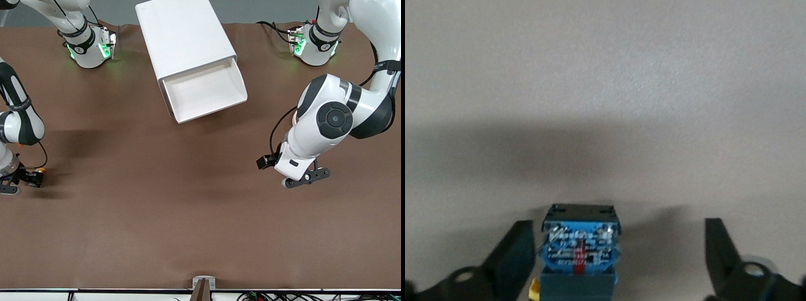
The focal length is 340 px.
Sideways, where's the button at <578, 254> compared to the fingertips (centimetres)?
Left: 1.7 centimetres.
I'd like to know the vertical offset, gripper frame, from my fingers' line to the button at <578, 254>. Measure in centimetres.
Down: 0.2 centimetres.
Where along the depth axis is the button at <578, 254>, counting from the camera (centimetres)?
14.6 centimetres.
